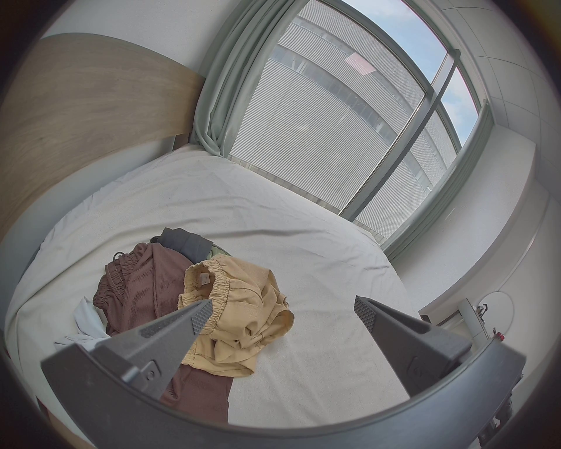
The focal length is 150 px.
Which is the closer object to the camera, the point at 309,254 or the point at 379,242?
the point at 309,254

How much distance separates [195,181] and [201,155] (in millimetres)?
342

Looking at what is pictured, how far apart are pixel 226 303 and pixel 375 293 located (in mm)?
814

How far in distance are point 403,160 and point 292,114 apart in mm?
1122

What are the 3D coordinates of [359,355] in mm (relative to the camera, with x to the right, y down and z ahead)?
(268, 442, 374)

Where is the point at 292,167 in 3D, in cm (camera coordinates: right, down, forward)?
(10.8, -49.7, 126.6)

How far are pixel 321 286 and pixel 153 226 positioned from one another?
0.61 m

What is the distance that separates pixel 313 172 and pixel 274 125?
20.34 inches

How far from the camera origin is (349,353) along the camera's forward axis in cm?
37.0

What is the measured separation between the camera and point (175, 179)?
22.64 inches

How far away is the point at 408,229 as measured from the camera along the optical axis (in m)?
1.49

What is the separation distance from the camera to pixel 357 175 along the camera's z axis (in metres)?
1.34

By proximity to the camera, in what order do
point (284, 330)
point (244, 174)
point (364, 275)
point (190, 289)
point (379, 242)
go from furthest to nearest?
1. point (379, 242)
2. point (244, 174)
3. point (364, 275)
4. point (284, 330)
5. point (190, 289)

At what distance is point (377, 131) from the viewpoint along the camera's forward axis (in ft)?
3.57

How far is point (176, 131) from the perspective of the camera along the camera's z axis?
0.71 metres

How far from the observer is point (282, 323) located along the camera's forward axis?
0.33 metres

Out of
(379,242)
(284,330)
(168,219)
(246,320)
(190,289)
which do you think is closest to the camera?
(246,320)

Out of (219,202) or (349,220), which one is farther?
(349,220)

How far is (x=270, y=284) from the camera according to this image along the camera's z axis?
0.36m

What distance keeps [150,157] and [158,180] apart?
351 mm

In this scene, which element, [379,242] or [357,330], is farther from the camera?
[379,242]

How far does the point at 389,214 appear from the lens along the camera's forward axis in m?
1.49

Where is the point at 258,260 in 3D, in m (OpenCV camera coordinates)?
(-0.072, 0.120, 0.501)
